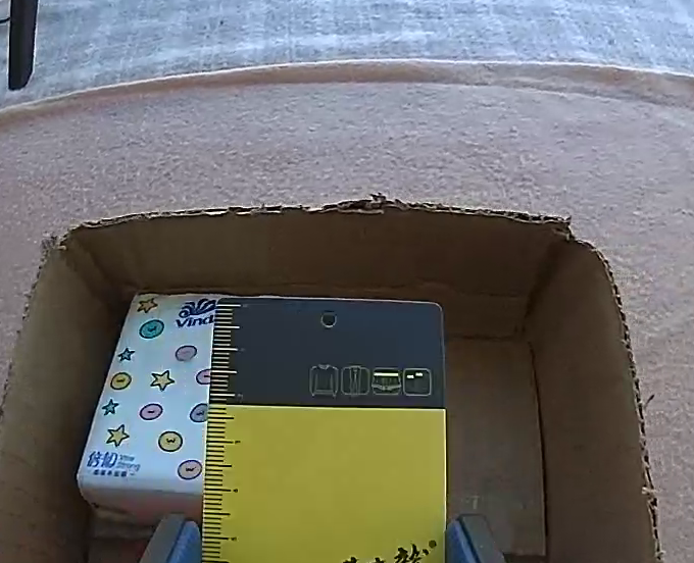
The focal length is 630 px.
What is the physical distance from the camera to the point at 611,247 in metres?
0.25

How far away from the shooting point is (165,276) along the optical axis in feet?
0.67

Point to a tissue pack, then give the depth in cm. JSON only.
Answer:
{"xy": [148, 404], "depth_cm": 17.5}

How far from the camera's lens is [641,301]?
9.33 inches

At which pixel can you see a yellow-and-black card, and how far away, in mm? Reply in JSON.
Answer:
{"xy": [324, 528], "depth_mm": 117}

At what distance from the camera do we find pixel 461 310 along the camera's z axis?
21.4 cm

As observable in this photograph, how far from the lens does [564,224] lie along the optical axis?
17.6cm

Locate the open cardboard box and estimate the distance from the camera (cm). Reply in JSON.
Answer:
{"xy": [606, 395], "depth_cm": 16.2}

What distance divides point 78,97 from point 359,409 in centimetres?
27.0

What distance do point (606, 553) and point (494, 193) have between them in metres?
0.16

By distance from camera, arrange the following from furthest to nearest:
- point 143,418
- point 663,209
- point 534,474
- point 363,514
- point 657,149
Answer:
point 657,149
point 663,209
point 534,474
point 143,418
point 363,514

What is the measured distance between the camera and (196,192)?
0.27 m

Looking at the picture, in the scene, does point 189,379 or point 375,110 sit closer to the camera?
point 189,379

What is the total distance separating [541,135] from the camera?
28.5 cm

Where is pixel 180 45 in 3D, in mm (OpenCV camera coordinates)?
(-93, -138, 336)

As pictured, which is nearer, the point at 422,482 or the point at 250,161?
the point at 422,482

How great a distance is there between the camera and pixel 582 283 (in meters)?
0.18

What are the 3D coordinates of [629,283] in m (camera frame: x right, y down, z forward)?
(0.116, -0.002, 0.241)

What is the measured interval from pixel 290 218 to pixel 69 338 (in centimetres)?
8.0

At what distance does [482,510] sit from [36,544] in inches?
5.49
